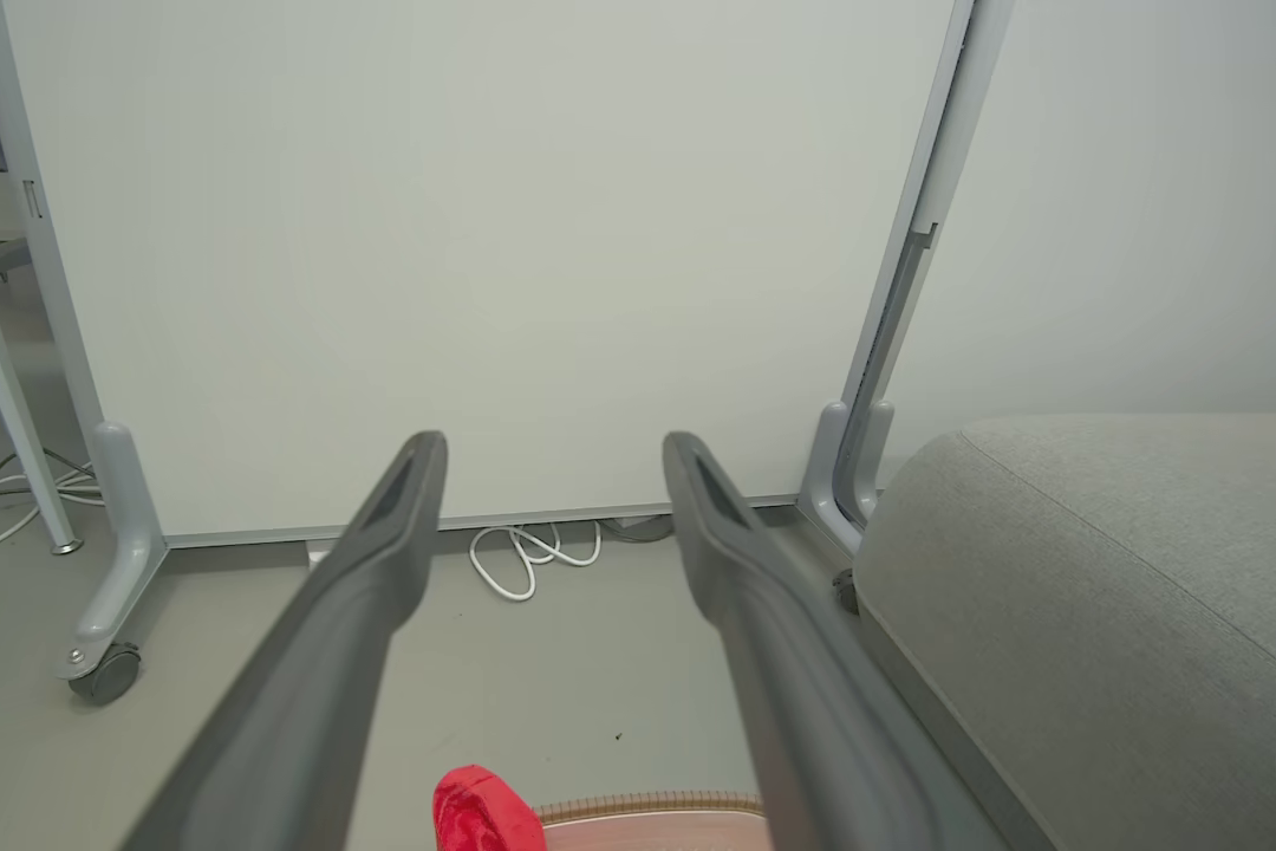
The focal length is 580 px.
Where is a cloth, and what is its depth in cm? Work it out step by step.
Position in the image: (483, 817)
Edge pixels: (433, 807), (529, 807)
Apparent span = 529 − 433 = 96 px
Physical span ≈ 6.2 cm
Depth = focal length × physical span ÷ apparent span = 580 × 6.2 ÷ 96 = 37.5 cm
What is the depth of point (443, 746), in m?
0.583
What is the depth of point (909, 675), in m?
0.582
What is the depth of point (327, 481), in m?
0.732
